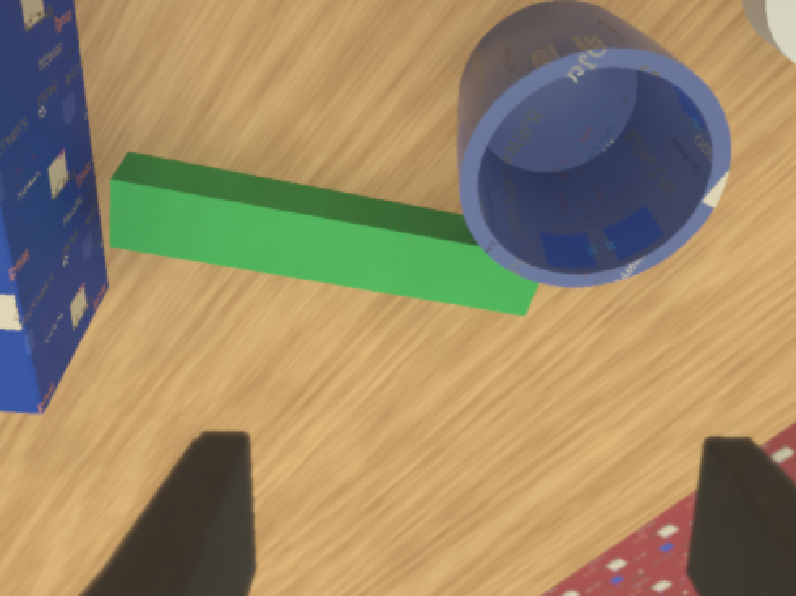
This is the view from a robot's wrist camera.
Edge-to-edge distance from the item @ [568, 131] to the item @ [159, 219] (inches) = 0.7
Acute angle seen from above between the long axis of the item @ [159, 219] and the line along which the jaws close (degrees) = 13
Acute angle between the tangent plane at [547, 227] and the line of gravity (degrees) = 4
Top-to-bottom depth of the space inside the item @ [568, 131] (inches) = 2.2
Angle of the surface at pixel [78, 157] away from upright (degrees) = 0
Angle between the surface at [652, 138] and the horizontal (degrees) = 85
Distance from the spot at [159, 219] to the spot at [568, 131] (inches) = 5.6
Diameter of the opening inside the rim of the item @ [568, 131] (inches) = 2.5
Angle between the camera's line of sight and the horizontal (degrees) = 52
